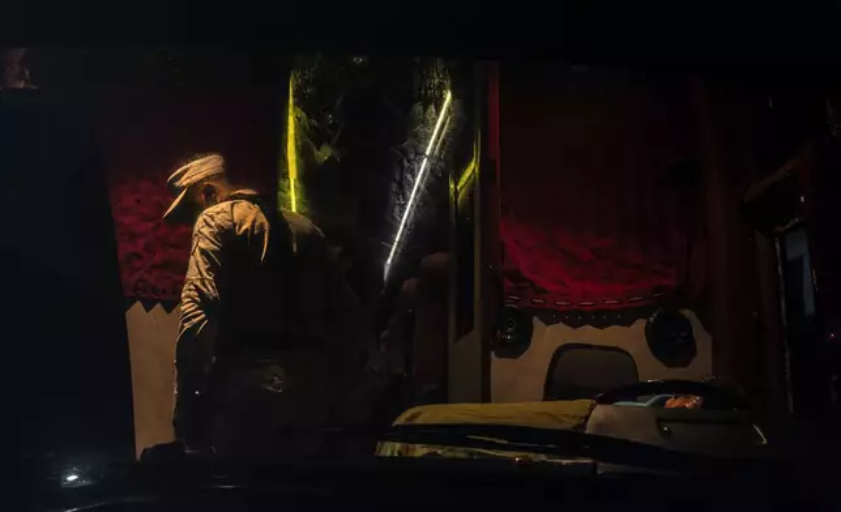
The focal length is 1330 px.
Estimate depth: the uniform shirt at [260, 290].
(a) 4.37 m
(b) 3.02 m
Answer: a
Less than 2.6 m from the camera: is that where the illuminated pole at [417, 184] is?
(a) Yes
(b) No
Answer: b
From the camera, how far is the yellow blanket at [489, 416]?
(a) 2.51 m
(b) 4.39 m
Answer: b
From this vantage point, how far off is the red curtain at [593, 191]?
(a) 17.51 m
(b) 2.31 m
(c) 8.92 m
(d) 4.54 m
Answer: d
How far into the scene is the man in uniform at [256, 321], counting from the camera?
(a) 7.90 m
(b) 14.36 m
(c) 4.35 m
Answer: c
Estimate how far from the lens the spot at [738, 388] is.
(a) 4.44 m
(b) 2.65 m
Answer: a
Depth to the spot at [363, 255], please.
(a) 4.42 m
(b) 9.03 m
Answer: a
